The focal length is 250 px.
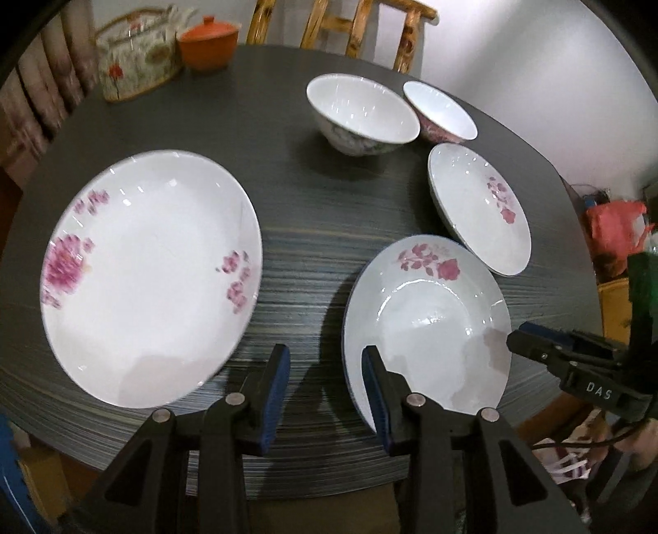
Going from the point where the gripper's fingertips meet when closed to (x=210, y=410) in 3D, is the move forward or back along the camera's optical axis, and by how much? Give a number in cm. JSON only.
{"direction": "back", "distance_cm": 6.2}

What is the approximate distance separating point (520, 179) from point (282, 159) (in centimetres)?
44.8

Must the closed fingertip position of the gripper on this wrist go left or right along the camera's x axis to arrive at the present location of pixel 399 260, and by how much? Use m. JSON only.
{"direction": "right", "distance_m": 0.058}

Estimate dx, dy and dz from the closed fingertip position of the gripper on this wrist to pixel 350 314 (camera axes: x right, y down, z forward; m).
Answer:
(0.016, -0.015, 0.025)

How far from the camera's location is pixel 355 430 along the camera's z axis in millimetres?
165

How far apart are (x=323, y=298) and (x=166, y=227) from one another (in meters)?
0.136

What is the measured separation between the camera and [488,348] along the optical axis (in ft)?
0.653

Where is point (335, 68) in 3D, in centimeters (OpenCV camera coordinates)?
(1.6, -34.5, 29.7)

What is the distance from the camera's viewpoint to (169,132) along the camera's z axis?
0.639 ft

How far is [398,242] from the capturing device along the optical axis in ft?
0.594

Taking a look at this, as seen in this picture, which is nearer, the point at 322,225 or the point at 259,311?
the point at 259,311

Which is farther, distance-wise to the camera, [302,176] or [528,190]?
[528,190]

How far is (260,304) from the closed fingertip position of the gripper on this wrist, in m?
0.066

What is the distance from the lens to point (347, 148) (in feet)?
0.687

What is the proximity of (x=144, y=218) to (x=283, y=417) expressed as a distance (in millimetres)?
183

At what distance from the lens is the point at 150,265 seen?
0.507ft

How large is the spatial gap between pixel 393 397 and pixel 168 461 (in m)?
0.075

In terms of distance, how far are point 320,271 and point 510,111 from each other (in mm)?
879

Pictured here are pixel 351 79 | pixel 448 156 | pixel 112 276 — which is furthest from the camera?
pixel 448 156

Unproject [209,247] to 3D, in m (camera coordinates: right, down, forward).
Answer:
(-0.086, -0.026, 0.172)

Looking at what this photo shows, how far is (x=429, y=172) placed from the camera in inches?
8.39

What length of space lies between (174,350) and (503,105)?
97.0cm

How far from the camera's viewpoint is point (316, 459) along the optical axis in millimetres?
151

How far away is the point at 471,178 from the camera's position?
26.9 cm

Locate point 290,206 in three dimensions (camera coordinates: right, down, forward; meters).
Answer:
(-0.028, -0.063, 0.203)

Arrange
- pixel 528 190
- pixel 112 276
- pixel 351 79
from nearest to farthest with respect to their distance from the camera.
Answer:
pixel 112 276, pixel 351 79, pixel 528 190

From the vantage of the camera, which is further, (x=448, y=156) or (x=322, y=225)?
(x=448, y=156)
